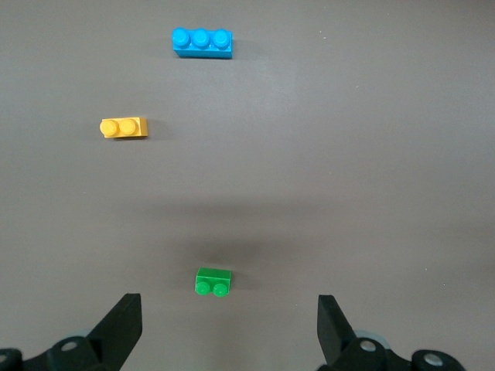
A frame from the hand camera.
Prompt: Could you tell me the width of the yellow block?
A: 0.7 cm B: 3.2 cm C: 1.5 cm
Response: B: 3.2 cm

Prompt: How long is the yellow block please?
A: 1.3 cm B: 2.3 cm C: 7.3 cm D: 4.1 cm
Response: C: 7.3 cm

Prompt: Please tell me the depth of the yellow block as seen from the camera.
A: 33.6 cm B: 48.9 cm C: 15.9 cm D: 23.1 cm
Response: B: 48.9 cm

